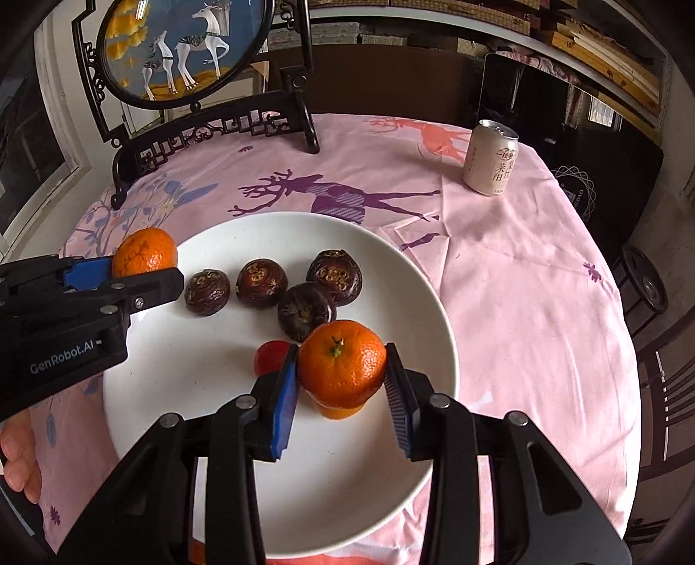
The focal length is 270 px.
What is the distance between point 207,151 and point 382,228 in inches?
14.88

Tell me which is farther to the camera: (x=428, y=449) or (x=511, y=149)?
(x=511, y=149)

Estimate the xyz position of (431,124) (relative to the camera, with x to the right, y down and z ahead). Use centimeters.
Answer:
(17.4, -31.9, 44.4)

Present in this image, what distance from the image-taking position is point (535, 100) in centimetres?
152.4

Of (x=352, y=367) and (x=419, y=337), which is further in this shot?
(x=419, y=337)

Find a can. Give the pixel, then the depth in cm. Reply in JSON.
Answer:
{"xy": [491, 158], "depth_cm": 25.6}

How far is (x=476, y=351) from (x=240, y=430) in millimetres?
171

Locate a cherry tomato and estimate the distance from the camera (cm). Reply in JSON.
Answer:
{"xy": [269, 354], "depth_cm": 15.1}

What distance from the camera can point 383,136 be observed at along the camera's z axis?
0.398 metres

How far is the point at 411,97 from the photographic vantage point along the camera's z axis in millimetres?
792

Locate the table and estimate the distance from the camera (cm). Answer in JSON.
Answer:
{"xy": [521, 283], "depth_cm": 20.7}

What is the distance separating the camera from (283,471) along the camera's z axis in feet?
0.433

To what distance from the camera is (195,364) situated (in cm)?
17.3

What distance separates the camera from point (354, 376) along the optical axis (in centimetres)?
9.7

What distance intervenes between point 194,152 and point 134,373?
42.6 centimetres

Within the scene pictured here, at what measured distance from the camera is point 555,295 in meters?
0.197

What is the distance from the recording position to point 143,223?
0.958 ft

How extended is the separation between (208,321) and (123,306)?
4.37 inches

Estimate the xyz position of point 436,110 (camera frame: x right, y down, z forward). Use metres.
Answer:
(0.345, -0.646, 0.798)

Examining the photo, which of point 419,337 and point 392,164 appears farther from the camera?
point 392,164
